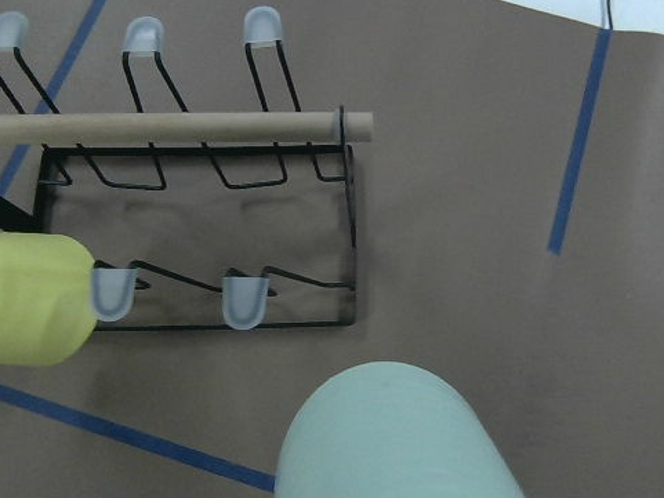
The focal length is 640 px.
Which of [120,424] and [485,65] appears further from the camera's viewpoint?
[485,65]

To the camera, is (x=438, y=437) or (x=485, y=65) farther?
(x=485, y=65)

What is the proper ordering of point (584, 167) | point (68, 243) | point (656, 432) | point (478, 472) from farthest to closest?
point (584, 167) → point (656, 432) → point (68, 243) → point (478, 472)

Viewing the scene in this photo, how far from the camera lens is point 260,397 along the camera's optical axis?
1.446 feet

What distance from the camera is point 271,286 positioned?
45.8cm

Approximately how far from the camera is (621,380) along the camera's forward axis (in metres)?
0.432

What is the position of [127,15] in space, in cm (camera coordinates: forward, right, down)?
(52.4, -16.5, -18.9)

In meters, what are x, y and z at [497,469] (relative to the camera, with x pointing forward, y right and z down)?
(0.142, 0.037, 0.049)

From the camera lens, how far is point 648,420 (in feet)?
1.393

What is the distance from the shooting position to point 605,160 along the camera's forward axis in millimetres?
473

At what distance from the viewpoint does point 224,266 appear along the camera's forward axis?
463 millimetres

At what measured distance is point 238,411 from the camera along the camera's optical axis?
0.439m

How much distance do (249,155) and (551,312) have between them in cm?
24.9

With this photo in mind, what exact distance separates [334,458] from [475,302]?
0.321 metres

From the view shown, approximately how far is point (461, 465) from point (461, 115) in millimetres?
389

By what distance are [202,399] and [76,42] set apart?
301mm

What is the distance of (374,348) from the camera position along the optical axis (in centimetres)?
44.5

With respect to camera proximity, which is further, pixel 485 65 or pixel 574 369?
pixel 485 65

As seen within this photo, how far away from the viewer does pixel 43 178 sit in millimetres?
485

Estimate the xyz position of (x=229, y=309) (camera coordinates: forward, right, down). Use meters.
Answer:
(0.307, -0.048, 0.028)

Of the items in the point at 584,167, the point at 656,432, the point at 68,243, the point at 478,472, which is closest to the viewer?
the point at 478,472

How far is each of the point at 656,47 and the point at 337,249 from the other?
303 millimetres

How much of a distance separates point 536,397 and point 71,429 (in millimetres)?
312
